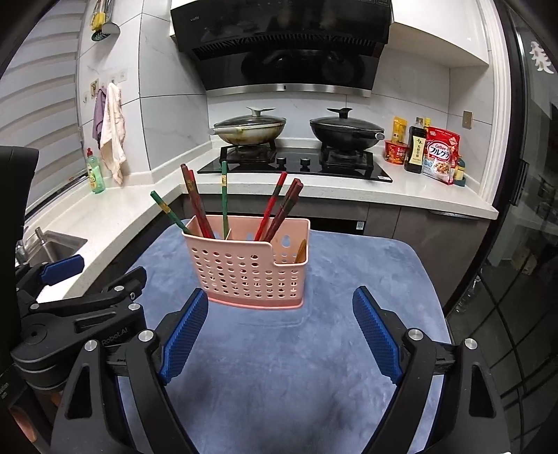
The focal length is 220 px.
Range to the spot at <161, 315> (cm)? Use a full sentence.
Seen from the camera, the spot at <161, 315> lies at a depth of 33.0 cm.

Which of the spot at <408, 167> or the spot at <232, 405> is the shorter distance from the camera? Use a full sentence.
Between the spot at <408, 167> and the spot at <232, 405>, the one that comes first in depth is the spot at <232, 405>.

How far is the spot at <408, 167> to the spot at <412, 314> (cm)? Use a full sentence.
The spot at <408, 167> and the spot at <412, 314> are 78.1 cm apart.

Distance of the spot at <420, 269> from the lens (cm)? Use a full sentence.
From the lens, the spot at <420, 269> is about 42.6 cm away.

